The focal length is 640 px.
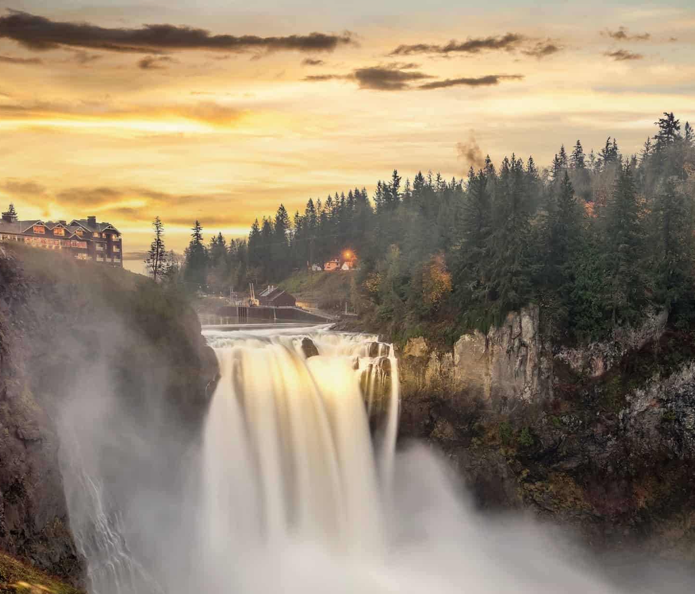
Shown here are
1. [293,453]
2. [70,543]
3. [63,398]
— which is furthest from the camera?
[293,453]

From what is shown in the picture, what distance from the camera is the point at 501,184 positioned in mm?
52101

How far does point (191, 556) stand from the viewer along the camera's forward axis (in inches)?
1361

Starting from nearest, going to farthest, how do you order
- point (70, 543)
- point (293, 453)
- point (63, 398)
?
1. point (70, 543)
2. point (63, 398)
3. point (293, 453)

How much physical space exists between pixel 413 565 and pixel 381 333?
61.1 ft

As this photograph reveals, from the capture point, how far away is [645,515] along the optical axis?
4250 centimetres

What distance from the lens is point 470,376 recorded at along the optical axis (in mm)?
46259

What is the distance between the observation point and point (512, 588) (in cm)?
3917

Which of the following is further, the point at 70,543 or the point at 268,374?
the point at 268,374

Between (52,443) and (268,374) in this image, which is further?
(268,374)

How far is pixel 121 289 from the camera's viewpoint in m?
36.8

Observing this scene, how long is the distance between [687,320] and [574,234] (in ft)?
32.3

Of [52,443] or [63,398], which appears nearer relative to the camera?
[52,443]

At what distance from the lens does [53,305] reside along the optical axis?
3088 cm

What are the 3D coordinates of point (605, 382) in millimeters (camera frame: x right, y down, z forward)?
(18029, 5980, 44456)

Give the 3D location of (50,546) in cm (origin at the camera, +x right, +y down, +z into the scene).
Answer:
(-1004, 844, 2165)

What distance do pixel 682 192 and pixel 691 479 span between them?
92.2 ft

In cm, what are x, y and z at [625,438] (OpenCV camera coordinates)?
(1920, 976, 4374)

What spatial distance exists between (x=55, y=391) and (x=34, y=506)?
921 cm

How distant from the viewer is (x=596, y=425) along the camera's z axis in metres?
44.0

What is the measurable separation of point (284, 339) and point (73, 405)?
57.9ft

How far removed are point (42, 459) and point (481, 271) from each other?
111 feet

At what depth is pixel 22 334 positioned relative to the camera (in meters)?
28.1
